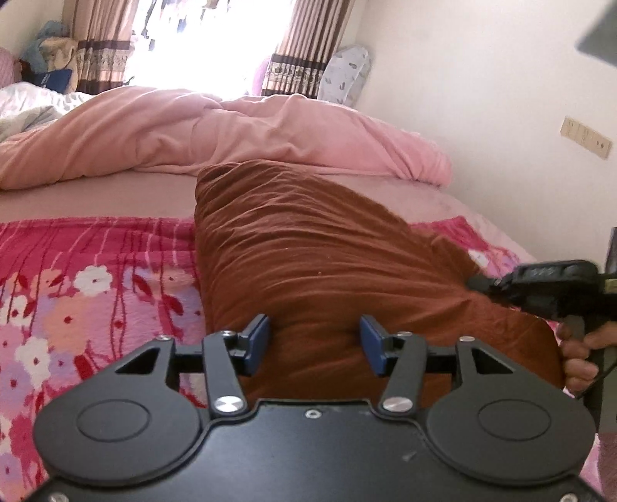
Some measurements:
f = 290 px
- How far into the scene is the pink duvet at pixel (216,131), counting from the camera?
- Roughly 57.9 cm from the viewpoint.
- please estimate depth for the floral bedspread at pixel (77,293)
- Looks like 22.2 cm.
